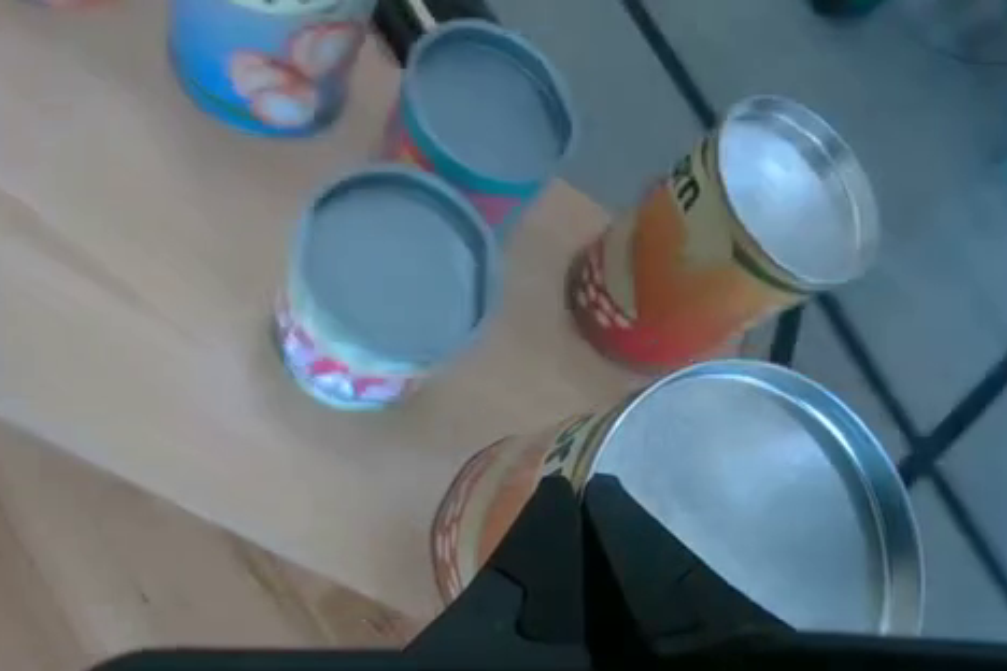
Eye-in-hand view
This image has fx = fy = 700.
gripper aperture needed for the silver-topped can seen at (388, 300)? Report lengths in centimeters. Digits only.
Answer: 8.0
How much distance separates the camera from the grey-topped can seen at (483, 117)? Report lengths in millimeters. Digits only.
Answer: 257
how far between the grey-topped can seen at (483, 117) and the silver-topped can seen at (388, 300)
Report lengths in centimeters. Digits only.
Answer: 9.7
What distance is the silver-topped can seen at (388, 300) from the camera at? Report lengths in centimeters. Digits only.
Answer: 20.2
